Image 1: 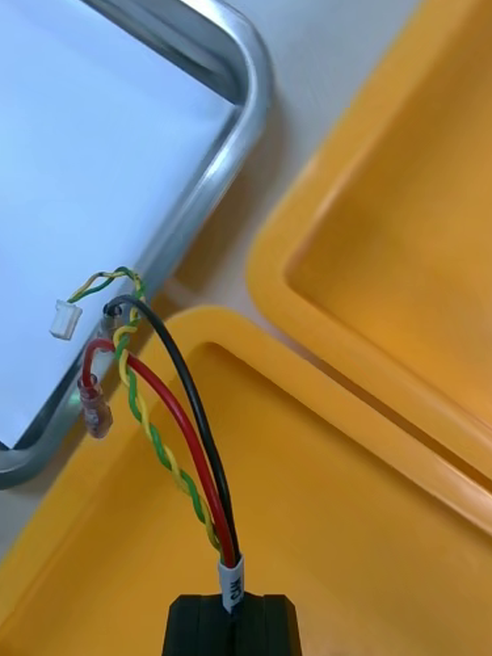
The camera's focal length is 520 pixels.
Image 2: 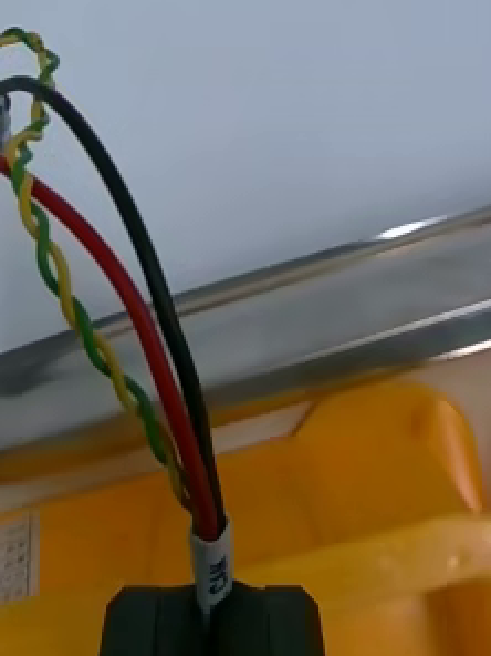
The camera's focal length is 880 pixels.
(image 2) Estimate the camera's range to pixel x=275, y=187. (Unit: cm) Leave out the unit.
21.3
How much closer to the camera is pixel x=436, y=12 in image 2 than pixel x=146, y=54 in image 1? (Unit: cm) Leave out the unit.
6.5
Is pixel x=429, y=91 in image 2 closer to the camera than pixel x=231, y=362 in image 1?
Yes.
